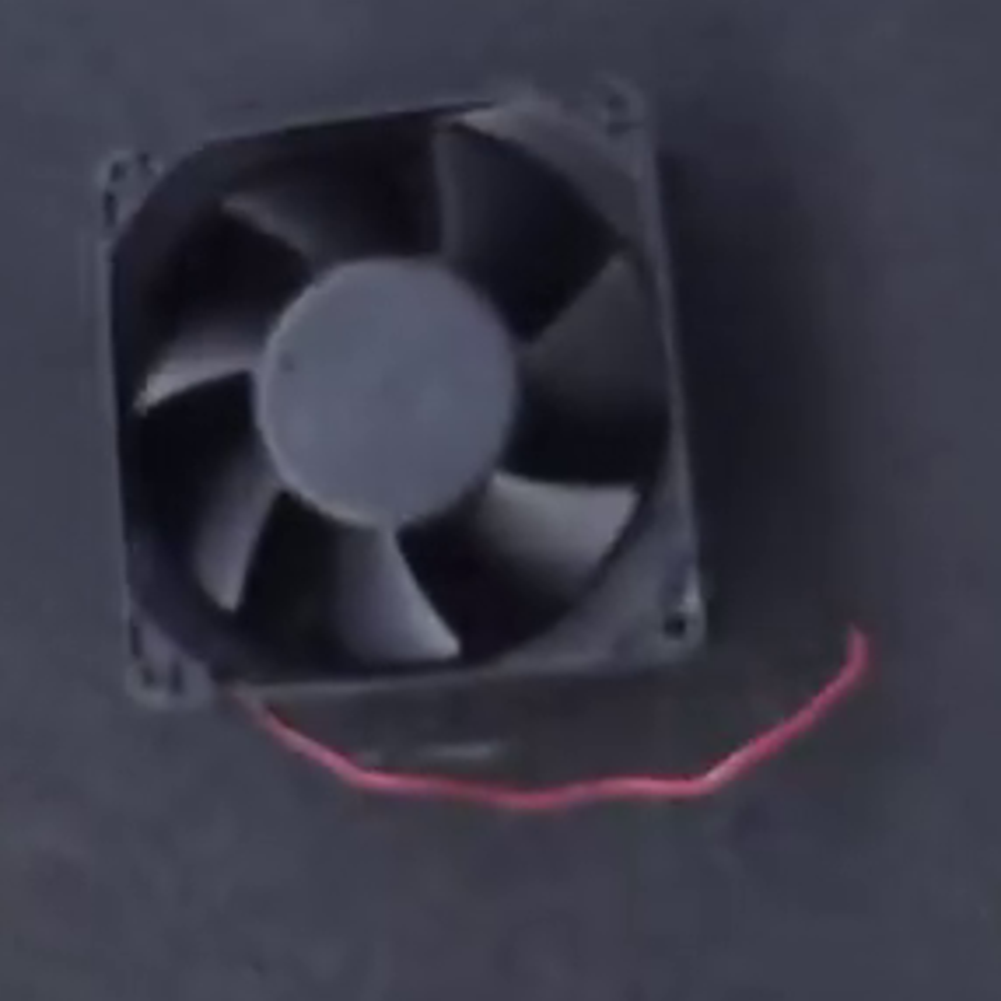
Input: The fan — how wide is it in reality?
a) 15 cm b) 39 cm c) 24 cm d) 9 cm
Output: d) 9 cm
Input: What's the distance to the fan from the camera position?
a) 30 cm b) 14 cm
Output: a) 30 cm
